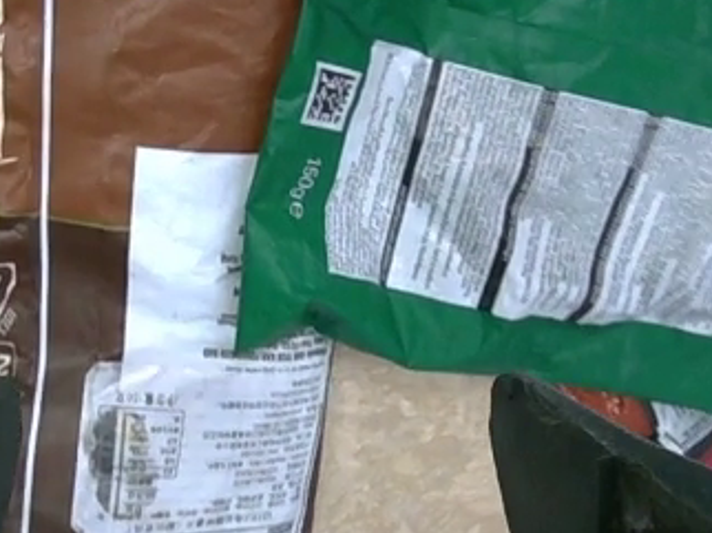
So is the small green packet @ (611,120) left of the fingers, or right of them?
right
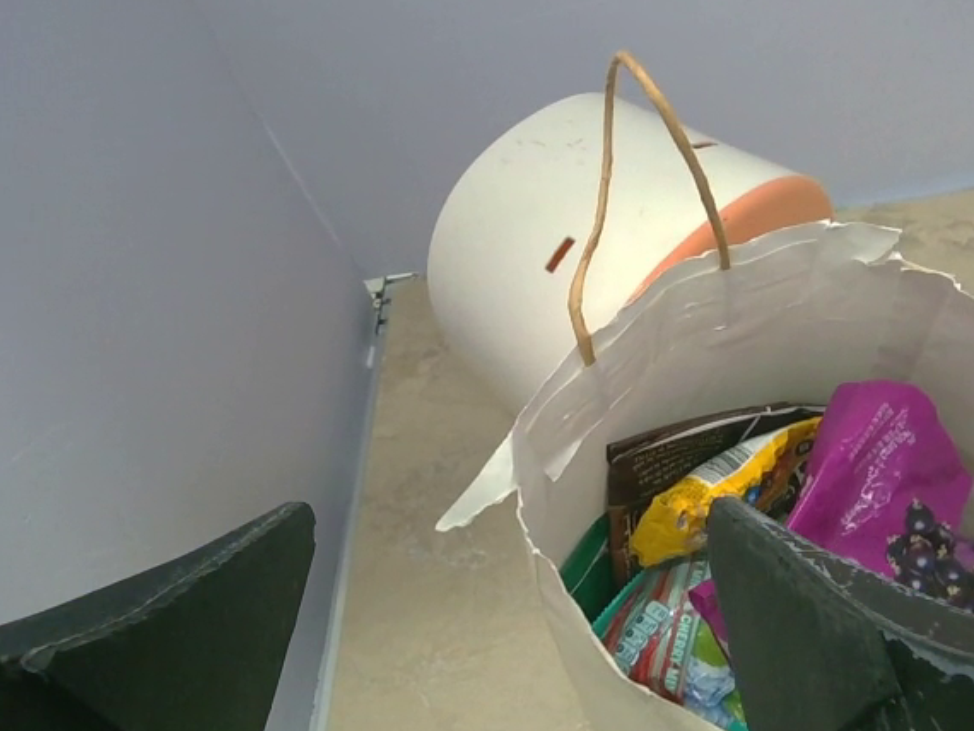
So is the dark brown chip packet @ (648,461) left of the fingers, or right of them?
right
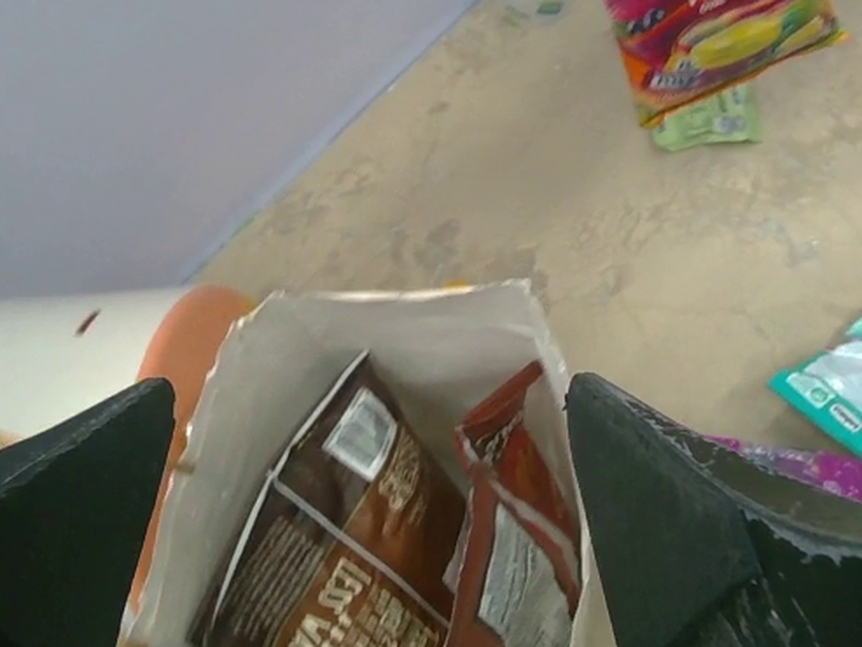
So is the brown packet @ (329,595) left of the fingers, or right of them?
left
